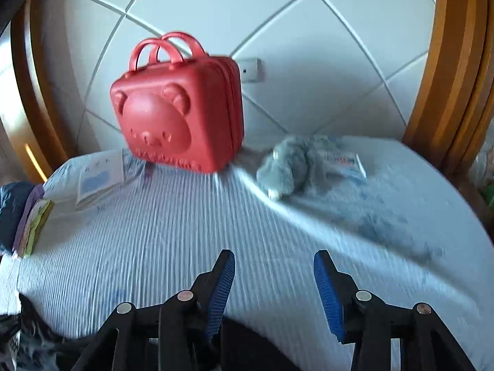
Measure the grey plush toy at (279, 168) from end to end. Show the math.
Real size ≈ 13.6 cm
Opposite edges: (256, 174), (321, 159)
Apparent size = √((321 − 256)² + (174 − 159)²) = 67 px
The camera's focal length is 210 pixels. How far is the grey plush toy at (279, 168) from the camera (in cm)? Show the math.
Distance = focal length × real size ÷ apparent size = 210 × 13.6 ÷ 67 = 42.6 cm
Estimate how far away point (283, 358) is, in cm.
22.6
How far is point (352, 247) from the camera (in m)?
0.340
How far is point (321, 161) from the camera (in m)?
0.442
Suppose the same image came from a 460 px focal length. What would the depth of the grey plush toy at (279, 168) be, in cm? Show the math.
Distance = focal length × real size ÷ apparent size = 460 × 13.6 ÷ 67 = 93.4 cm
